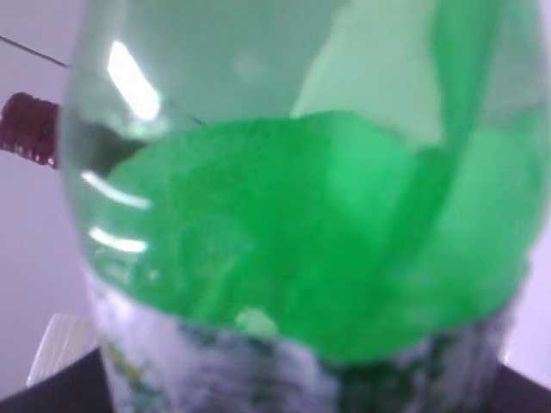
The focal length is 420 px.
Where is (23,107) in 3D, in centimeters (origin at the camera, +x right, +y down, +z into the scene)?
(-11.0, -3.8, 18.3)

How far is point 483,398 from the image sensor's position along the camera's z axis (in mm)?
65

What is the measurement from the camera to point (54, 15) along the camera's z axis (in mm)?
386

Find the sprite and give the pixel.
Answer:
(284, 242)

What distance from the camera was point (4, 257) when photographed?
0.460 m

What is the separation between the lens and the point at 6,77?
1.283ft

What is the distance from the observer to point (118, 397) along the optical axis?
0.212 ft

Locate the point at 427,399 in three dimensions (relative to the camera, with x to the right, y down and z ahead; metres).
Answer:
(0.027, 0.037, 0.077)

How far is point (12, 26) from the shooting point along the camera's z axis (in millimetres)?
384

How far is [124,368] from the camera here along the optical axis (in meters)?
0.073

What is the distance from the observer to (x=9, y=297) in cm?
47.2

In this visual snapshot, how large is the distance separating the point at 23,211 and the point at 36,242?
0.036 m
